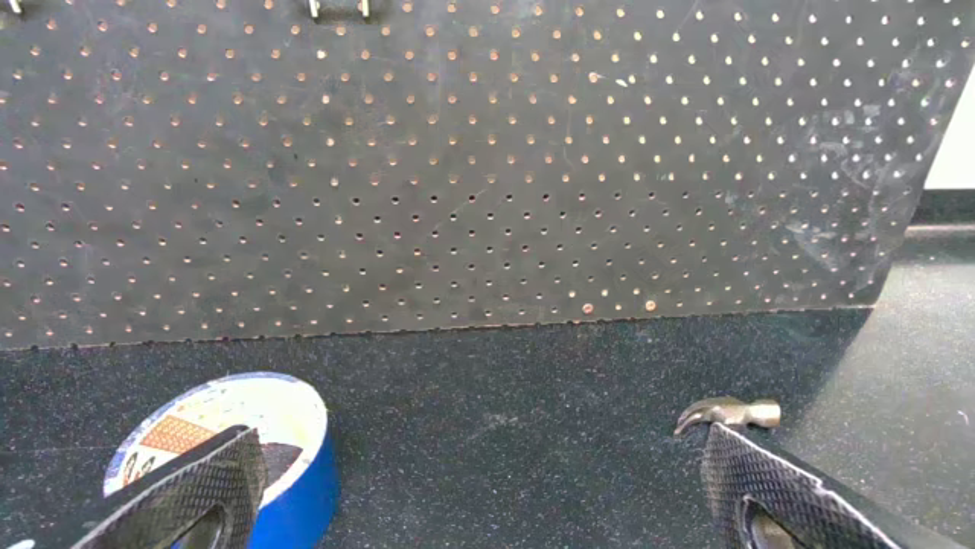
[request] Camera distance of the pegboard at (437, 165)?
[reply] Close to 32.9 centimetres.
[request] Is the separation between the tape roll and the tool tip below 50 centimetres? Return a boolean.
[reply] true
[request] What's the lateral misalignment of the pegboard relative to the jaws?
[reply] My estimate is 3.6 centimetres left.
